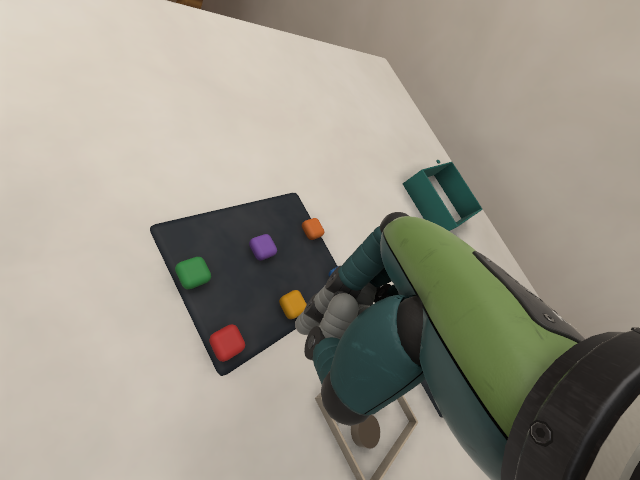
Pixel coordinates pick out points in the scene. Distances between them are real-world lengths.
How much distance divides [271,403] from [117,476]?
133 mm

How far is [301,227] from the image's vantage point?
0.428 meters

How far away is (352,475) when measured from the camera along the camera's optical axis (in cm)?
32.4

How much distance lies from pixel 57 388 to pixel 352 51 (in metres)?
0.903

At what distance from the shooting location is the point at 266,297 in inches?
13.82

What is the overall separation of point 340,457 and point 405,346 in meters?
0.311

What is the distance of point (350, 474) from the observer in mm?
324

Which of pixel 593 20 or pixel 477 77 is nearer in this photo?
pixel 593 20

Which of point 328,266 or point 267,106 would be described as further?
point 267,106

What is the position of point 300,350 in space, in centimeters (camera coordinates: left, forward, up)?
(2.3, 35.2, -13.2)

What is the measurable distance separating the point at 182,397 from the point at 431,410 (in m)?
0.345

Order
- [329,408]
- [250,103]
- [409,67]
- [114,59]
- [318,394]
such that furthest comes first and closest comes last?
1. [409,67]
2. [250,103]
3. [114,59]
4. [318,394]
5. [329,408]

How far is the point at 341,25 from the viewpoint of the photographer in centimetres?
114.7

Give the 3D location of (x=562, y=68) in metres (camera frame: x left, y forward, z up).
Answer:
(-0.629, 0.765, 0.445)

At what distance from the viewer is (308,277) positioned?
1.306 ft

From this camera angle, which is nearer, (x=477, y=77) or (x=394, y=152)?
(x=394, y=152)

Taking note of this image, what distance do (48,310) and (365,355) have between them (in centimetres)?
27.7

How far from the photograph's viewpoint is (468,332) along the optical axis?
75 mm

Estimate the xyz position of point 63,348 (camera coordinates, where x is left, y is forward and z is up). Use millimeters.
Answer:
(206, 237, -87)

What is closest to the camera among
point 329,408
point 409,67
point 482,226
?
point 329,408

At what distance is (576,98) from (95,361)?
1099 mm

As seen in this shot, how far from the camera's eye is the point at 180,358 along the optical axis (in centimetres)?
27.9

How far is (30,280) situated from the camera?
0.242 metres
